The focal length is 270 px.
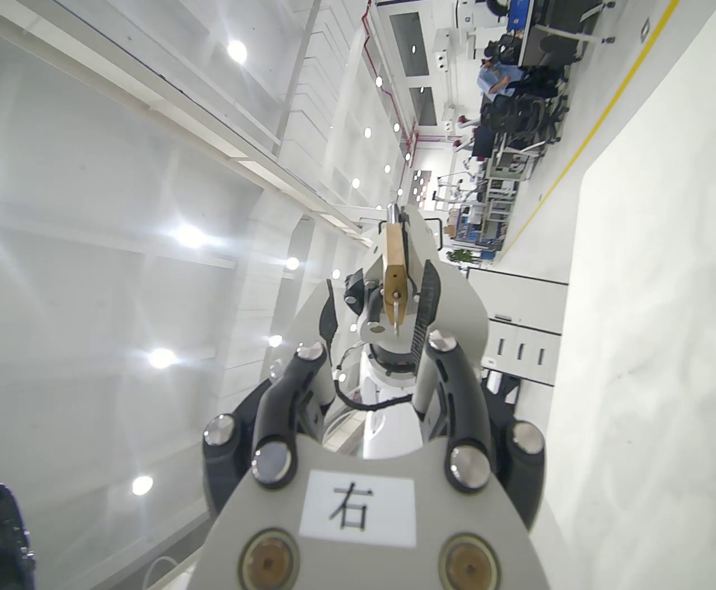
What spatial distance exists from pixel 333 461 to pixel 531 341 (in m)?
2.30

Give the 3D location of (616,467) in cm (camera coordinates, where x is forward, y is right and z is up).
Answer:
(27.0, 30.3, -21.9)

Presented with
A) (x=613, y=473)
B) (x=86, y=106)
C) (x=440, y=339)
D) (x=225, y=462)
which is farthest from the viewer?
(x=86, y=106)

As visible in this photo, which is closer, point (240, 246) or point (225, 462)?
point (225, 462)

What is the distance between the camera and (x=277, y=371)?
103 millimetres

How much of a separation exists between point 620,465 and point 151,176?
3976 mm

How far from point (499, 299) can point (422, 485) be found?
226.5cm

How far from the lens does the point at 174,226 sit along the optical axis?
3217 millimetres

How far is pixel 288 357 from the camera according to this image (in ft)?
0.35

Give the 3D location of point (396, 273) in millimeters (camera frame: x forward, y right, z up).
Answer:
(174, 28, 3)

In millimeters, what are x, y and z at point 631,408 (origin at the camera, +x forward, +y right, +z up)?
(274, 319, -150)

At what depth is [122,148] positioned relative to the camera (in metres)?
2.62

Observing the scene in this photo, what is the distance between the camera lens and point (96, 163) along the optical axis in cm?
244.4

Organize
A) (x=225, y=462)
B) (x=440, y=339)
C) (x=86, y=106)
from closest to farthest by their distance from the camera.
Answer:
(x=225, y=462), (x=440, y=339), (x=86, y=106)

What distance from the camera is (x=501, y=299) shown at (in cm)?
202.7

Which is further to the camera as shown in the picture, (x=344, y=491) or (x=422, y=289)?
(x=422, y=289)

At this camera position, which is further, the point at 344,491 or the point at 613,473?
the point at 613,473

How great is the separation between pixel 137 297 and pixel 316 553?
3900 mm

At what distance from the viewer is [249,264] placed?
4169mm

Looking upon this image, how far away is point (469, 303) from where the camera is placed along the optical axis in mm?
112

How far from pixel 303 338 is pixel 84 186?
354.9cm

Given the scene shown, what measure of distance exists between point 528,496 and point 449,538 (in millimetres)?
30

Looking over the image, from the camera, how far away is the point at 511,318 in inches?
78.39
